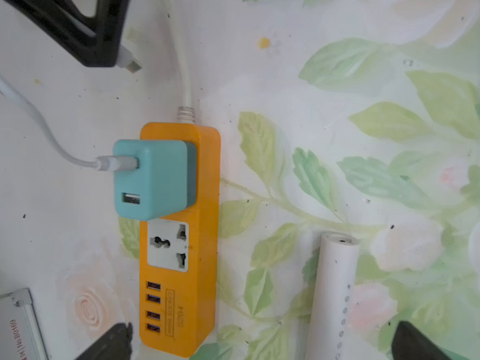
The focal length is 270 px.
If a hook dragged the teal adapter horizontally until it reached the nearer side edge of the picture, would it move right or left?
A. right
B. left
B

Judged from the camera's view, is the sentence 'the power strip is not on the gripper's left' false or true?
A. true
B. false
B

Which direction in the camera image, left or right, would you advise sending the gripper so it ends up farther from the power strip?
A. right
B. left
A

